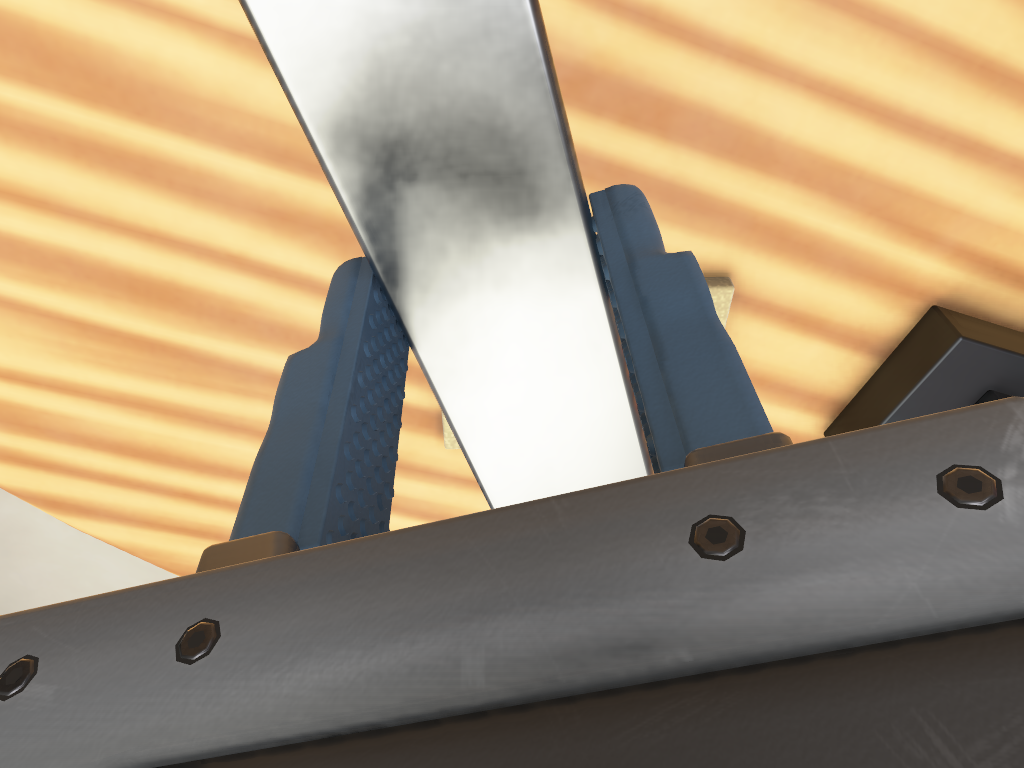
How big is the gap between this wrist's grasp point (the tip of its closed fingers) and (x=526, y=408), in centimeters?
3.5

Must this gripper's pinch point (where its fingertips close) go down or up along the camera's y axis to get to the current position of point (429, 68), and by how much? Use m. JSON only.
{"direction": "up", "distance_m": 0.025}

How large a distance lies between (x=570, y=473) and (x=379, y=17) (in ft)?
0.36

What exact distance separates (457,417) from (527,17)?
3.39 inches

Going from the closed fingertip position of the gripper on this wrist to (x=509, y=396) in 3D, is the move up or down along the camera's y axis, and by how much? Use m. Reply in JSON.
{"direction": "down", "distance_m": 0.029}

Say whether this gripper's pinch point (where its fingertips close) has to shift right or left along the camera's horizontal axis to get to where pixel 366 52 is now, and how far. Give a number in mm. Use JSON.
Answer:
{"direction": "left", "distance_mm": 19}

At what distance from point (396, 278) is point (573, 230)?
0.04 m

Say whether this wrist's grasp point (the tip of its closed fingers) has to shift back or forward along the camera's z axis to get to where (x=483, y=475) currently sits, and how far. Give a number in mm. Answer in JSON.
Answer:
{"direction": "forward", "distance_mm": 27}

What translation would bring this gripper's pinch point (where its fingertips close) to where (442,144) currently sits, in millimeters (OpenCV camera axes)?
(-8, -16, -29)

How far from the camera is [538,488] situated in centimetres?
18.4

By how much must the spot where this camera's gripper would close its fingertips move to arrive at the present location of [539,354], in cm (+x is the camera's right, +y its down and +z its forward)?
(1.0, 1.9, 0.3)

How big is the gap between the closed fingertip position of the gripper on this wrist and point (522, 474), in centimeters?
5.6

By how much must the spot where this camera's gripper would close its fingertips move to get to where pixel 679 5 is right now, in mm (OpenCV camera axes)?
(69, -122, 128)

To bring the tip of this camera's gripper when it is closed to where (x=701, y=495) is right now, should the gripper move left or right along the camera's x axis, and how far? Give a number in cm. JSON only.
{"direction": "right", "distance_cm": 2.1}

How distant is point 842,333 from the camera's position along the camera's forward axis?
15.32 inches

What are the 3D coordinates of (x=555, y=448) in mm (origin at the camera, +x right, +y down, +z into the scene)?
(11, 16, 174)

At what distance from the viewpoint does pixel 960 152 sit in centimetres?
32.4

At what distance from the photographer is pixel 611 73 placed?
0.30 m

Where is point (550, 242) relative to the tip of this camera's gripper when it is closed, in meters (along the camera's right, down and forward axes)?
(0.011, -0.001, -0.015)

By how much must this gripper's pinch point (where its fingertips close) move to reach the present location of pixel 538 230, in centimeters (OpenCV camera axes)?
(0.9, -0.3, -1.7)
